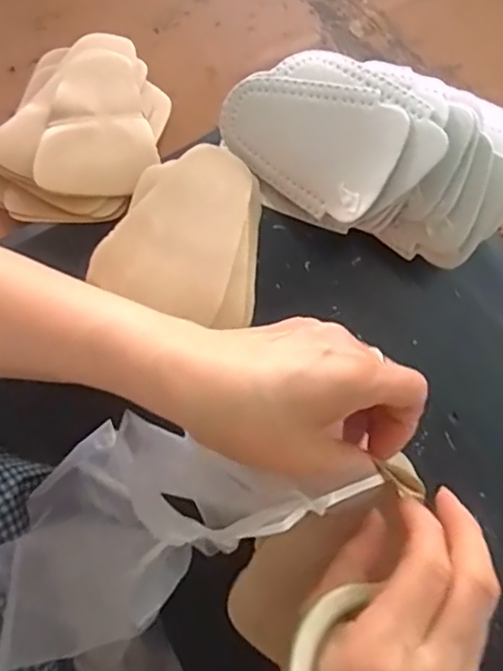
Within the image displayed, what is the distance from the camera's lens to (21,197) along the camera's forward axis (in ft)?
1.302

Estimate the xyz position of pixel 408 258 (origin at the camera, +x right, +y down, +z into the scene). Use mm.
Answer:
(104, -58, 406)

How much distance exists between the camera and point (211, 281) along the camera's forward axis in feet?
1.223

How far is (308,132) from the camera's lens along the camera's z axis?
1.272ft

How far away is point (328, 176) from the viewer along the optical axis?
0.385 metres

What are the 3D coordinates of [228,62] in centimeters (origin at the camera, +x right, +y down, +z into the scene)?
(-1.9, -22.8, 45.2)

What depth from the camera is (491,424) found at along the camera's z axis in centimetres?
40.5

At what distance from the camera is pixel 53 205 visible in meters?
0.393

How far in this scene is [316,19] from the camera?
1.535 ft

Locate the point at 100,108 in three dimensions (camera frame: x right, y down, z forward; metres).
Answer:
(-0.110, -0.168, 0.400)

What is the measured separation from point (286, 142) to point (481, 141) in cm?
12.4

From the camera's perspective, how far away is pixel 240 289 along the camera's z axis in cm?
38.4

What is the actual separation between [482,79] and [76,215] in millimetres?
349

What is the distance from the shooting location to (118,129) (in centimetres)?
39.9

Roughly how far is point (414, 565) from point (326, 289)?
173 millimetres

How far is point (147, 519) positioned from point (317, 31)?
39.1cm

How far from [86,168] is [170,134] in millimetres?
79

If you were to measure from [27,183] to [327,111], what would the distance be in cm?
21.2
